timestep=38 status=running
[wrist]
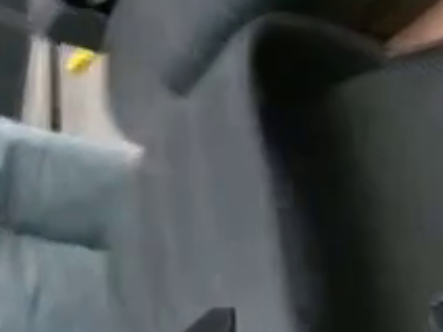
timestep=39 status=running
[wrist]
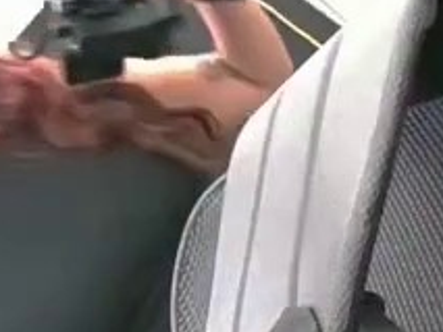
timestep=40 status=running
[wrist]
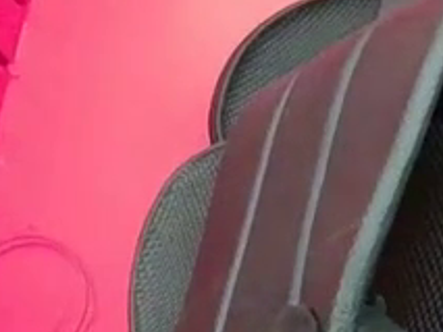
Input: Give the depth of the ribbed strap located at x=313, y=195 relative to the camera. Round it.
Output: Approximately 0.12m
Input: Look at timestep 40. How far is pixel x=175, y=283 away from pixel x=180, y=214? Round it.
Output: Approximately 0.02m
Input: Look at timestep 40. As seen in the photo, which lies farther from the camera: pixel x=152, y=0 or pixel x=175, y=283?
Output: Pixel x=152, y=0
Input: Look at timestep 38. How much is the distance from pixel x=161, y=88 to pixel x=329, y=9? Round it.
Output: Approximately 0.09m
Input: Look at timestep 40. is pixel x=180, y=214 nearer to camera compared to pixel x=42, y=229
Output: Yes
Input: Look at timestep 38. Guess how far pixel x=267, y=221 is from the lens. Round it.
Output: Approximately 0.17m
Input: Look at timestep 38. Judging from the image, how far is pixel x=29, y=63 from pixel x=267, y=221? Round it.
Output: Approximately 2.29m
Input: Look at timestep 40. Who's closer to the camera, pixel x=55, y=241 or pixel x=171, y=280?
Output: Pixel x=171, y=280
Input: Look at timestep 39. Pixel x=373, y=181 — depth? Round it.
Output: Approximately 0.10m
